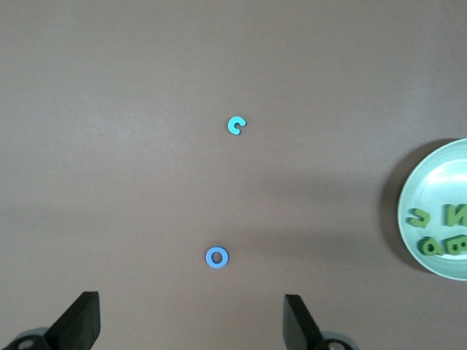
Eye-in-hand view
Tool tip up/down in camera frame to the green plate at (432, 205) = Up
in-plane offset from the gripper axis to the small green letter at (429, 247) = Right by 32.5 centimeters, down by 4.5 centimeters
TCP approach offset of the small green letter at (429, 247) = 28.3 centimeters
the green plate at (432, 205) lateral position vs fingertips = Right by 32.5 centimeters
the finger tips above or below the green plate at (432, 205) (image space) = Below
